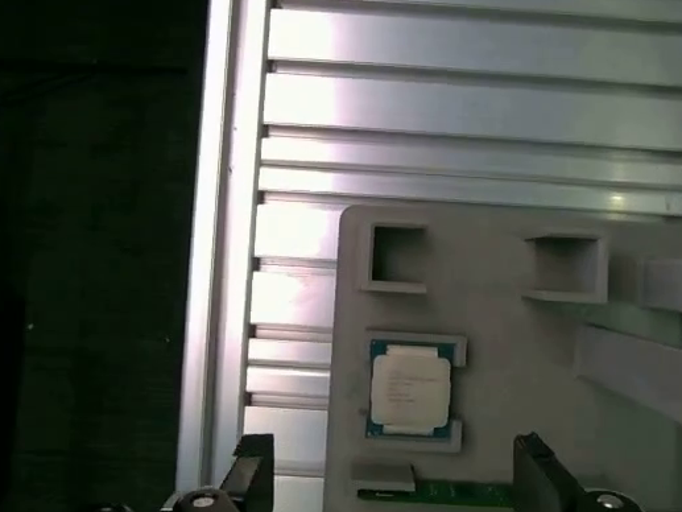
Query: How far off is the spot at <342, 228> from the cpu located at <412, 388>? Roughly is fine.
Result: Approx. 10 centimeters.
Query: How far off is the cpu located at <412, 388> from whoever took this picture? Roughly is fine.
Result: Approx. 29 centimeters.
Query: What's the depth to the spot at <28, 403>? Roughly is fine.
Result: Approx. 115 centimeters.
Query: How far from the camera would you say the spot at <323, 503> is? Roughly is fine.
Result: Approx. 30 centimeters.
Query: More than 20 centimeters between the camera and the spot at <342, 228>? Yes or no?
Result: Yes.
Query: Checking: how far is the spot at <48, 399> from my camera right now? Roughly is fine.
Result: Approx. 115 centimeters.
